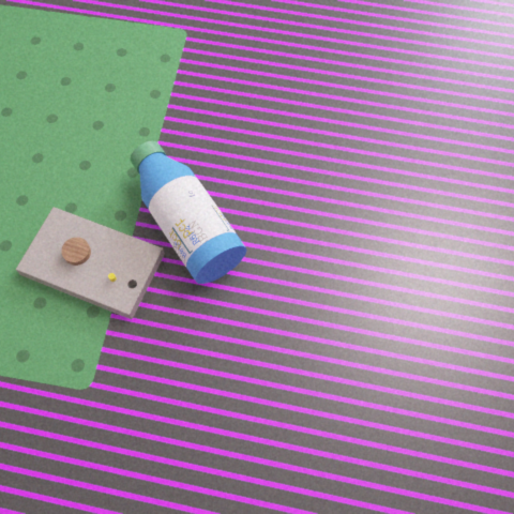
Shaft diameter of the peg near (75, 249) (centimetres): 2
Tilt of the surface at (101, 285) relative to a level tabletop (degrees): 0
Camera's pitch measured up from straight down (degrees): 24
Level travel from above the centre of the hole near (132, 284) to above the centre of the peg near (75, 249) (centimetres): 6
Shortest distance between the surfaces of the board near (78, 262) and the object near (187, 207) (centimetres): 1
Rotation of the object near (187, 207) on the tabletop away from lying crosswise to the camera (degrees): 57
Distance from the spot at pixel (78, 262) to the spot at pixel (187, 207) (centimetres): 11
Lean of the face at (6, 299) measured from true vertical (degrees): 90
